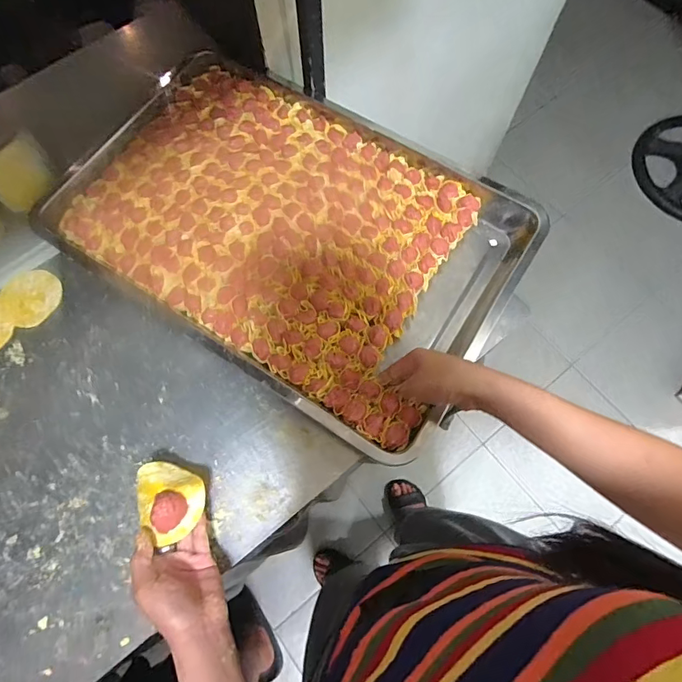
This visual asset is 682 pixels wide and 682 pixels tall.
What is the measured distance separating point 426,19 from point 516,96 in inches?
16.67

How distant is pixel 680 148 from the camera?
152.3 cm

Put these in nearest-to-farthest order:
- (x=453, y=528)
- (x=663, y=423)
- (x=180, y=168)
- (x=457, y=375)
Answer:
(x=457, y=375) → (x=453, y=528) → (x=180, y=168) → (x=663, y=423)

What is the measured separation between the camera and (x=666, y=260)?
1510 millimetres

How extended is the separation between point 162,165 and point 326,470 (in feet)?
1.57

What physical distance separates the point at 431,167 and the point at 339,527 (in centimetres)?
100.3

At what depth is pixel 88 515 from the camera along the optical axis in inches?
19.07

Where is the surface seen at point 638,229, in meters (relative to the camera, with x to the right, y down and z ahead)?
(1.113, -0.416, 1.580)

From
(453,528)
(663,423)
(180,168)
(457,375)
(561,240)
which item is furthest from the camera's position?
(561,240)

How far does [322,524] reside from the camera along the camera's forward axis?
120.3cm

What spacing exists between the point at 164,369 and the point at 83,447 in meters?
0.13

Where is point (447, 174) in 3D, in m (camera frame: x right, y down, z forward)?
(0.146, -0.229, 0.579)

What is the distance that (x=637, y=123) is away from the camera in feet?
5.17

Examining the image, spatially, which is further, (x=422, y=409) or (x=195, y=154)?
(x=195, y=154)

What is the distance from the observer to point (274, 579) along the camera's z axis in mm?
1179

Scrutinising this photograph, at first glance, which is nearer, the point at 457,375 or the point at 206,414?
the point at 457,375

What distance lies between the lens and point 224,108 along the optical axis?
622 mm

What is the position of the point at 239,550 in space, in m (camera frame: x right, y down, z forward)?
(-0.113, 0.233, 0.470)

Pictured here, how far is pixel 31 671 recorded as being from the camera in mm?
434

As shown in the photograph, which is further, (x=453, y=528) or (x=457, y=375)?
(x=453, y=528)

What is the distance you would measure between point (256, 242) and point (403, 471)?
91.3 centimetres

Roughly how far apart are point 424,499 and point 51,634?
94.5 centimetres

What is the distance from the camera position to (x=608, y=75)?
1.62 metres
